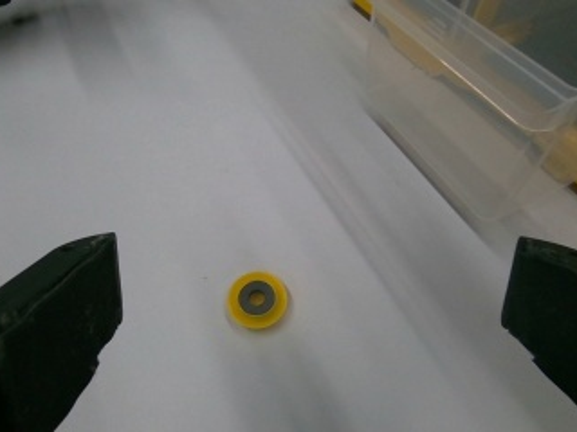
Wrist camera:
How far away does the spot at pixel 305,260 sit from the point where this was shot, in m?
0.210

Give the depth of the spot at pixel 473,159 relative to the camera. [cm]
18.2

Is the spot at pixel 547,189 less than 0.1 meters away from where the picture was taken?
no

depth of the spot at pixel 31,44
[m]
0.329

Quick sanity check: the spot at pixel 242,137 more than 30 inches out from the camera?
no

